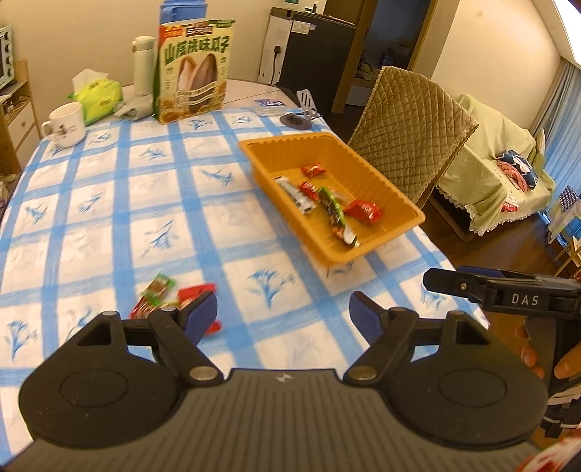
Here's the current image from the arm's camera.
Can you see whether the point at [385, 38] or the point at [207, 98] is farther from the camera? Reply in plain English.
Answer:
When the point at [385, 38] and the point at [207, 98] are compared by camera distance, the farther is the point at [385, 38].
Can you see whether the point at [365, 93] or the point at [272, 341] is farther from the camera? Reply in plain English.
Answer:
When the point at [365, 93] and the point at [272, 341] are compared by camera distance, the farther is the point at [365, 93].
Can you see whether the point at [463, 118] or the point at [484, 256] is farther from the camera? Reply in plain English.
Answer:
When the point at [463, 118] and the point at [484, 256] are compared by camera distance, the farther is the point at [484, 256].
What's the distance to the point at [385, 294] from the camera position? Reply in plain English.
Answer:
The image puts the point at [385, 294] at a depth of 37.3 centimeters.
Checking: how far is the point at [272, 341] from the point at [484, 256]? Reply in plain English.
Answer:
Straight-line distance, the point at [272, 341] to the point at [484, 256]: 212.0 centimeters.
